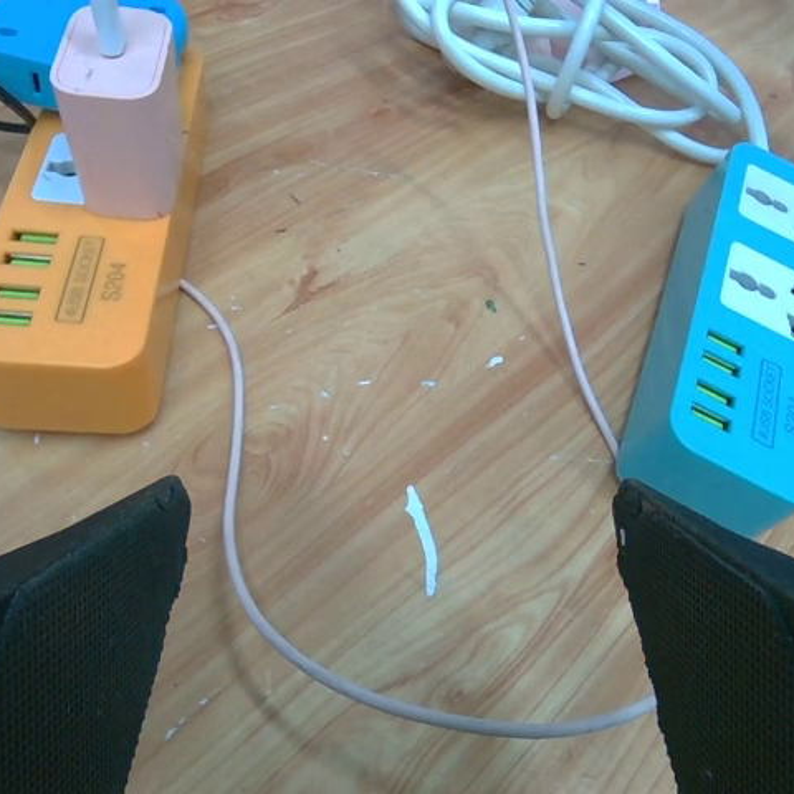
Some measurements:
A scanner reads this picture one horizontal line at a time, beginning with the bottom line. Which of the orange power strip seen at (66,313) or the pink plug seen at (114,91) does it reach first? the orange power strip
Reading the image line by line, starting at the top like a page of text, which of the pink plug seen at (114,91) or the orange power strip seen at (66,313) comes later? the orange power strip
